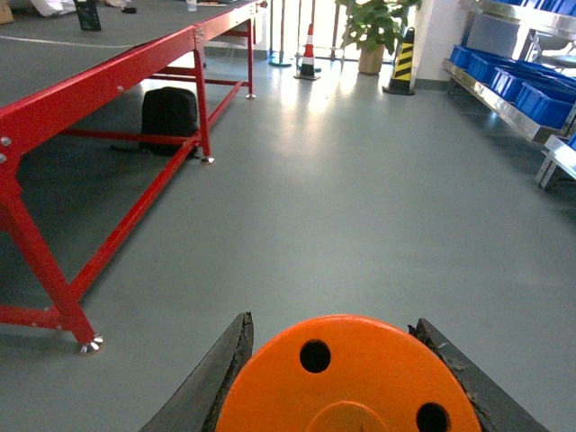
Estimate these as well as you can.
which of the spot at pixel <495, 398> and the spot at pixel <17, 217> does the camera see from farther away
spot at pixel <17, 217>
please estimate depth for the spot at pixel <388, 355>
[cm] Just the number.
6.5
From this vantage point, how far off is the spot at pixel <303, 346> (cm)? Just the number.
6.7
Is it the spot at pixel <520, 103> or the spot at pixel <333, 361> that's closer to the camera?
spot at pixel <333, 361>
